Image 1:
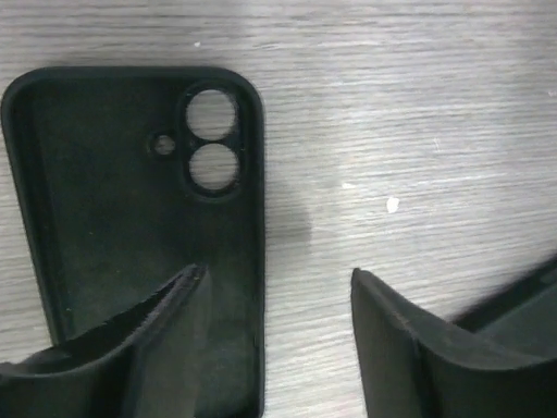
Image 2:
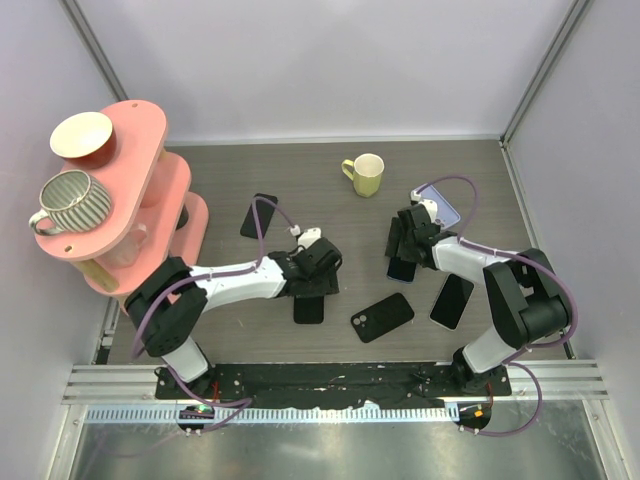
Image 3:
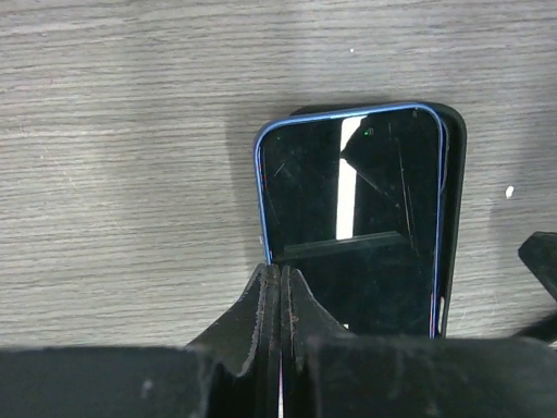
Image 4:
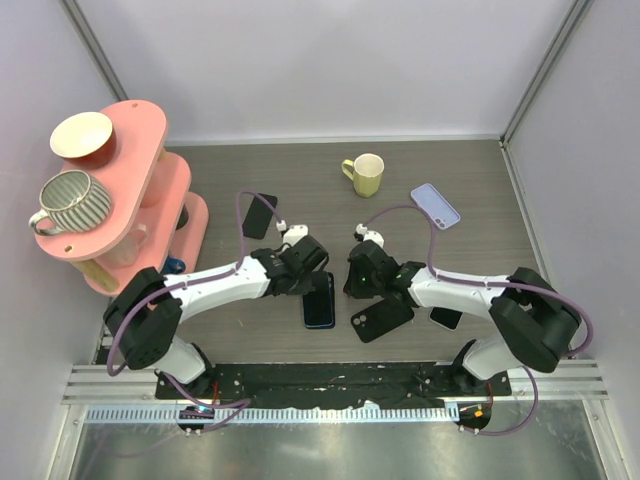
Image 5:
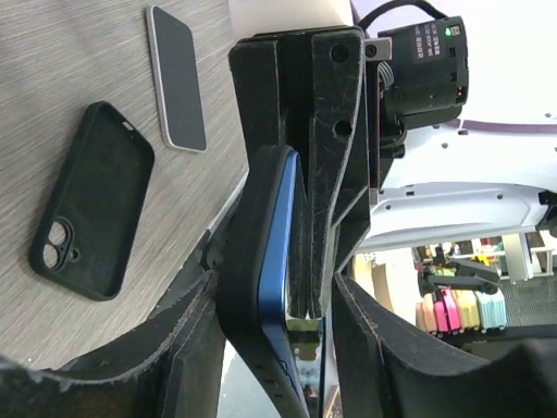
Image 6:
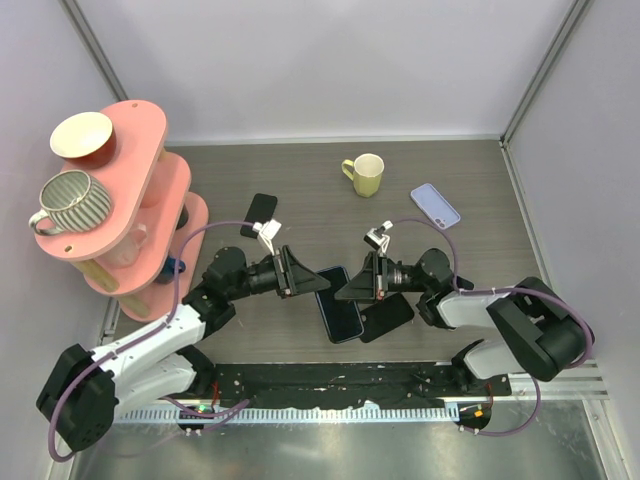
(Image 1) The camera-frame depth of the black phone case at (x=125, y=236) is 149 mm.
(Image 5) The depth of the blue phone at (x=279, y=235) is 123 mm.
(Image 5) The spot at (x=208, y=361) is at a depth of 98 mm.
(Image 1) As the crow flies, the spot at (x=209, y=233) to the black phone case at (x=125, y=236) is 29 mm.
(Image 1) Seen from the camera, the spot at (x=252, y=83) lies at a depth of 144 mm.
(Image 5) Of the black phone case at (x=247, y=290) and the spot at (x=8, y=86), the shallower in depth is the black phone case at (x=247, y=290).
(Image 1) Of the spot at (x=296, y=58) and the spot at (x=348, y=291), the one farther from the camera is the spot at (x=348, y=291).
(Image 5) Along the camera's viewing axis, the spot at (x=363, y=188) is 216 mm out.
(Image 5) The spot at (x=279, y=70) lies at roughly 194 mm from the camera.
